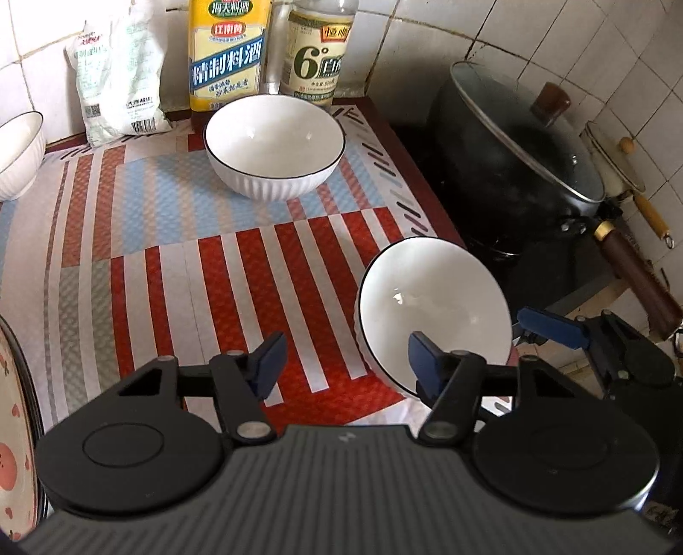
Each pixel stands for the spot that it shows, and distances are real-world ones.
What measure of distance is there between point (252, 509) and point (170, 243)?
0.24 meters

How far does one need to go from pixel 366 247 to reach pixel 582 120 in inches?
32.65

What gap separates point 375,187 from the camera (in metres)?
0.33

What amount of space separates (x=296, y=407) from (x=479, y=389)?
0.16 m

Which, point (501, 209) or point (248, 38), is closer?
point (248, 38)

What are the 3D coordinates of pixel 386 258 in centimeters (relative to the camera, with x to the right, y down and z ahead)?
(2.9, -0.3, 21.4)

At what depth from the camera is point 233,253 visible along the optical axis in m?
0.25

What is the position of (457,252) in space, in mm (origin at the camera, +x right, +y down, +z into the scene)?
(86, -8, 232)

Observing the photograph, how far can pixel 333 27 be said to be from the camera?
0.24m

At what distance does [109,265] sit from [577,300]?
0.64 meters

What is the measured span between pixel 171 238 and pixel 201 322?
80 mm

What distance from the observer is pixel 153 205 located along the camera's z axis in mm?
248

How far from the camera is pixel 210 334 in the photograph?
0.699 feet

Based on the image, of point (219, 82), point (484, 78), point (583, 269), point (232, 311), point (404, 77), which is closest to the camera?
point (232, 311)

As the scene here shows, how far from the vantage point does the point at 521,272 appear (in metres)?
0.41

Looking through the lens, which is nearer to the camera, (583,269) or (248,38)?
(248,38)

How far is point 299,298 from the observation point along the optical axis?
0.24 m

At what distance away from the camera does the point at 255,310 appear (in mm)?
231

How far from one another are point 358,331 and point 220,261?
0.422 ft

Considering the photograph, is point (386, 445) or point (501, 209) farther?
point (501, 209)

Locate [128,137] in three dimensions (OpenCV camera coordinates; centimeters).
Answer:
(-24.5, -14.3, 28.0)

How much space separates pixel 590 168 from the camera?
11.70 inches

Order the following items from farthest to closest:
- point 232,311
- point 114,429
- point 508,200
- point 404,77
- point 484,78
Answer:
1. point 404,77
2. point 484,78
3. point 508,200
4. point 232,311
5. point 114,429
